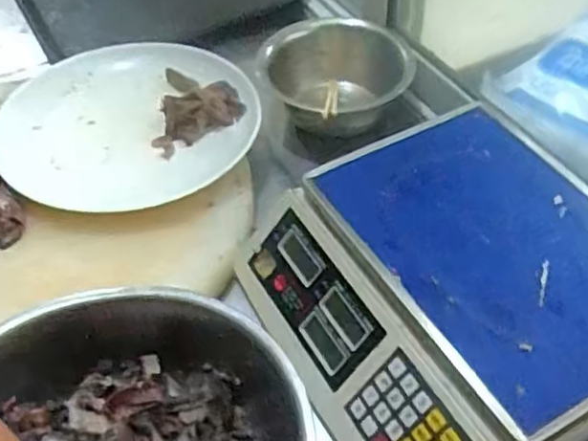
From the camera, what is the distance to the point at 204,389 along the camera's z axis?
551 millimetres

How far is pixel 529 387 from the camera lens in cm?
45.4

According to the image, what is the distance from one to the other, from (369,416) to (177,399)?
0.528ft

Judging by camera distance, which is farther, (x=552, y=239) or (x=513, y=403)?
(x=552, y=239)

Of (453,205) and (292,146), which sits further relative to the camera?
(292,146)

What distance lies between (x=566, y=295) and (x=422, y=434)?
0.539ft

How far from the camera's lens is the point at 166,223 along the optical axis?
2.215 ft

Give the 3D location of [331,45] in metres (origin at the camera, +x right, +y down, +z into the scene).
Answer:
(0.049, -0.224, 0.847)

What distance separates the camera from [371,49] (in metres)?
0.828

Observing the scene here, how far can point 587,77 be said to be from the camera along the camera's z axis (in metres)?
0.754

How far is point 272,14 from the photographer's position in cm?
104.6

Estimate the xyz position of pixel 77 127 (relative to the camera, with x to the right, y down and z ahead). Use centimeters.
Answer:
(-24.6, -10.5, 77.1)

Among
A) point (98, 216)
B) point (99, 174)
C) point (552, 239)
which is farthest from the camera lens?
point (99, 174)

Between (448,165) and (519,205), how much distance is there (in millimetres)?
75

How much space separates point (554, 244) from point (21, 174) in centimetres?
58.5

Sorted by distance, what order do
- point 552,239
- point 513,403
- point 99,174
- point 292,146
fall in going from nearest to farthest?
1. point 513,403
2. point 552,239
3. point 99,174
4. point 292,146

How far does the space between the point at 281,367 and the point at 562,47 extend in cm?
56.0

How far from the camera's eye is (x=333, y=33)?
2.786 feet

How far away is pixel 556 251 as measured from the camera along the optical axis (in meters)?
0.535

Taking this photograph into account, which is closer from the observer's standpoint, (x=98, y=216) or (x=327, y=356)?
(x=327, y=356)

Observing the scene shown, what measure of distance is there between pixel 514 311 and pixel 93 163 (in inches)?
19.37

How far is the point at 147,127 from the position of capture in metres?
0.772

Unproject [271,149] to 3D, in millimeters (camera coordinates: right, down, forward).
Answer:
(-28, -88, 818)
